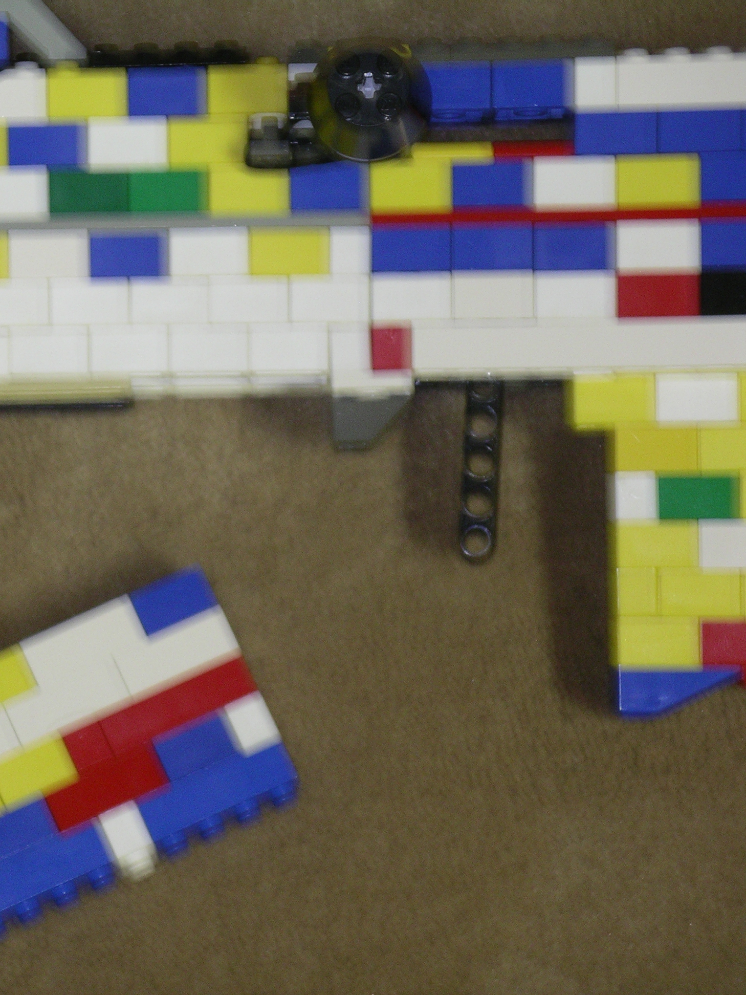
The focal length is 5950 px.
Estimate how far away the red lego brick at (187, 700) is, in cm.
119.7
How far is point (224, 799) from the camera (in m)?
1.20
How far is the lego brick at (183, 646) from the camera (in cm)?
119.7
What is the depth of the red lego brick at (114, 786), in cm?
120.9
